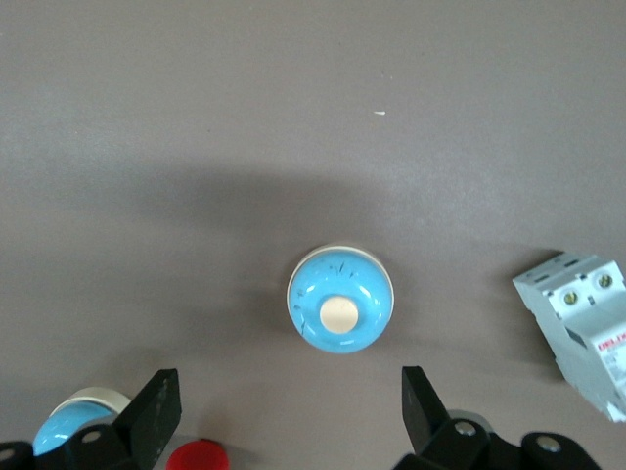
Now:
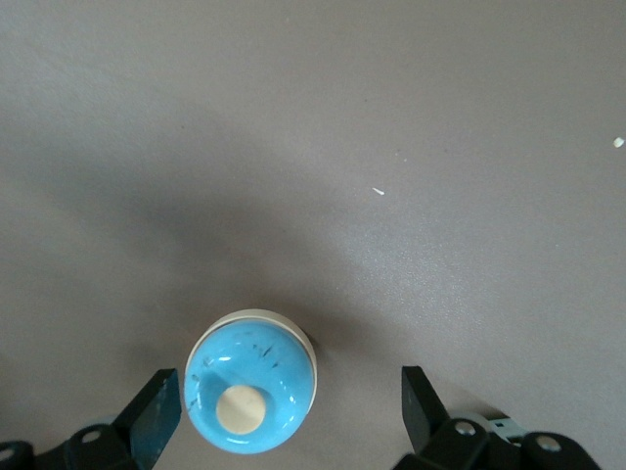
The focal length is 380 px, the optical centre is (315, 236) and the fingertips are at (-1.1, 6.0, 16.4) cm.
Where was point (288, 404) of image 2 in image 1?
[373, 301]
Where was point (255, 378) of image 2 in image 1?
[339, 289]
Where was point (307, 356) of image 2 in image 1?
[374, 263]
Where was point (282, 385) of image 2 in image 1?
[362, 288]
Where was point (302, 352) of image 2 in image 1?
[369, 261]
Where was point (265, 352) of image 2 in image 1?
[340, 269]
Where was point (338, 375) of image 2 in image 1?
[407, 271]
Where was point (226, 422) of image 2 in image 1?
[332, 327]
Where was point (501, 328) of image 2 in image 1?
[529, 181]
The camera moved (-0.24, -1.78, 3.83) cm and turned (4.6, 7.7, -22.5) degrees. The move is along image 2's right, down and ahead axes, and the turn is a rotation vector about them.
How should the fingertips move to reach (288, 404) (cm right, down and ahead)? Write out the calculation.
In image 1: (373, 301)
Lens distortion: small
With the camera's turn undone = (373, 301) rotated by (-4.6, -7.7, 22.5) degrees = (288, 339)
Disparity in y = 339 - 404 = -65 px
Pixels from centre = 339 - 236 = 103 px
Depth = (focal length × move down - pixels from centre × move ahead) / disparity = (380 × (-1.78) - 103 × 3.83) / (-65) = (-676.4 - 394.49) / (-65) = -1070.89 / (-65) = 16.5 cm
Right of the camera = (x - centre x) × depth / focal length = (288 - 315) × 16.5 / 380 = -1.2 cm
Down from the camera = (y - centre y) × depth / focal length = (404 - 236) × 16.5 / 380 = 7.3 cm
Offset = (right, down, depth) - fingertips = (-1.2, 7.3, 16.5) - (-1.1, 6.0, 16.4) = (-0.1, 1.3, 0.1) cm
If I closed now, would that point be between the fingertips? maybe
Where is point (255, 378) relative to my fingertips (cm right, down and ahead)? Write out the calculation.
In image 1: (339, 289)
Lens distortion: small
With the camera's turn undone = (339, 289) rotated by (-4.6, -7.7, 22.5) degrees = (261, 315)
Disparity in y = 315 - 378 = -63 px
Pixels from centre = 315 - 236 = 79 px
Depth = (focal length × move down - pixels from centre × move ahead) / disparity = (380 × (-1.78) - 79 × 3.83) / (-63) = (-676.4 - 302.57) / (-63) = -978.97 / (-63) = 15.5 cm
Right of the camera = (x - centre x) × depth / focal length = (255 - 315) × 15.5 / 380 = -2.4 cm
Down from the camera = (y - centre y) × depth / focal length = (378 - 236) × 15.5 / 380 = 5.8 cm
Offset = (right, down, depth) - fingertips = (-2.4, 5.8, 15.5) - (-1.1, 6.0, 16.4) = (-1.3, -0.2, -0.9) cm
If I closed now, would that point be between the fingertips? yes
